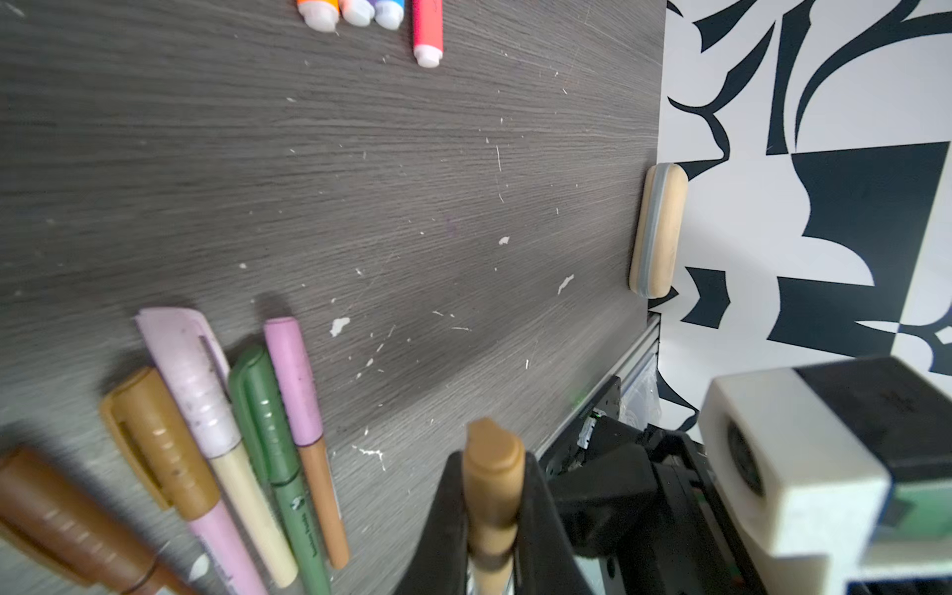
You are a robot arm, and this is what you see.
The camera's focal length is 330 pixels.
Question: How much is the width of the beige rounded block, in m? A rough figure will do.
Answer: 0.06

